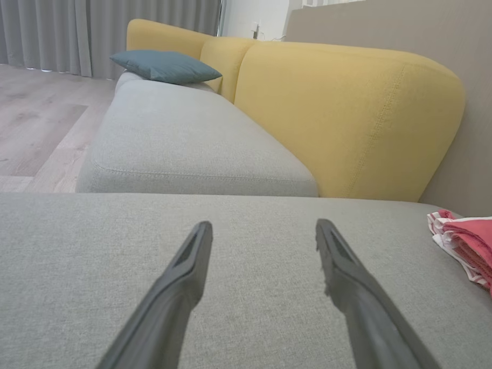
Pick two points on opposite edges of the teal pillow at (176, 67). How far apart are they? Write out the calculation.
True span ≈ 64.3 cm
Edges: (112, 59), (220, 74)
Span in the image = sqrt((220 - 112)^2 + (74 - 59)^2) = 109 px
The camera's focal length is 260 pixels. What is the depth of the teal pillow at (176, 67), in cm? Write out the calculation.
Depth = focal length * true span / span in the image = 260 * 64.3 / 109 = 153.4 cm
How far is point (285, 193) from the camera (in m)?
0.658
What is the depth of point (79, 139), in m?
1.395
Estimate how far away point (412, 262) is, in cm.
35.4
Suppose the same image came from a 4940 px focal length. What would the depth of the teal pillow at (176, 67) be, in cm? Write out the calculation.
Depth = focal length * true span / span in the image = 4940 * 64.3 / 109 = 2914.1 cm
